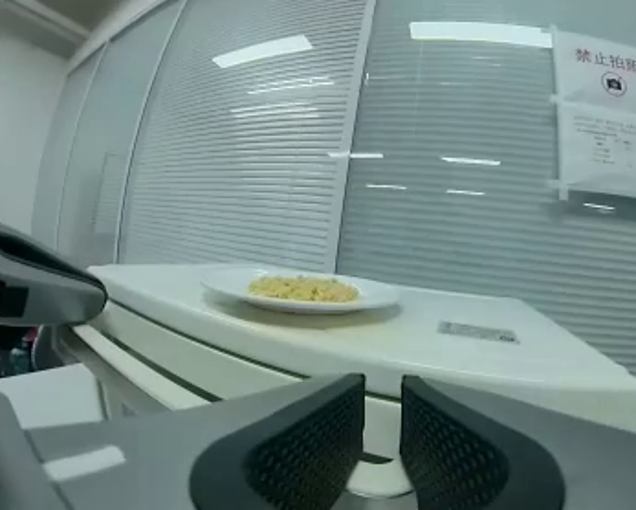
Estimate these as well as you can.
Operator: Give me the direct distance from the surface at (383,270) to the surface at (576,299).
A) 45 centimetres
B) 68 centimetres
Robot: A)
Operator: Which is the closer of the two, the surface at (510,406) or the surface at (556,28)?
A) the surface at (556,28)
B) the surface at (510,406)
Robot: B)
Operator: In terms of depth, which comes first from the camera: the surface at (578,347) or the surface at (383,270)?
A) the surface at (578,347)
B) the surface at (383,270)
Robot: A)
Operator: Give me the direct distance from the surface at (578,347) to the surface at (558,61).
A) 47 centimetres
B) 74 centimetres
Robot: B)
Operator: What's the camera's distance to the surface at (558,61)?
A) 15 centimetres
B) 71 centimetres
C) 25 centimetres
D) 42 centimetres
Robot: D)
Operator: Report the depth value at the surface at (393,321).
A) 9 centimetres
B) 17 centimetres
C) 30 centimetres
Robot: B)
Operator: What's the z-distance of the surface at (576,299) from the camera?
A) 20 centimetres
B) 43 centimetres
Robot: B)
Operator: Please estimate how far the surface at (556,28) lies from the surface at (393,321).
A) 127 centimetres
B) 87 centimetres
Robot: B)
